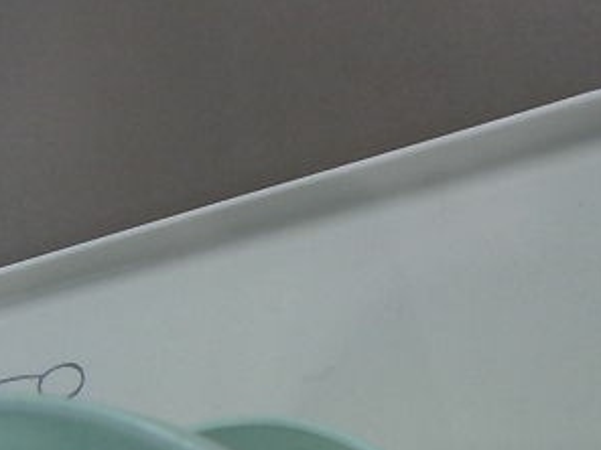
What's the camera's distance to pixel [463, 355]?

Around 264 millimetres.

Find the depth of pixel [116, 173].

Approximately 326 millimetres.

What's the range from the camera to pixel [212, 276]?

It's 302 millimetres away.

what's the real distance pixel [61, 134] to pixel [116, 173]

About 29 millimetres, straight-line.

Which is nearer to the camera, would you say: pixel [61, 134] or pixel [569, 323]?

Pixel [569, 323] is the nearer one.

Determine whether pixel [248, 108] is located at a distance greater than 170 millimetres from the camera.

Yes.

What's the camera's distance to pixel [208, 51]?

319 millimetres or so.

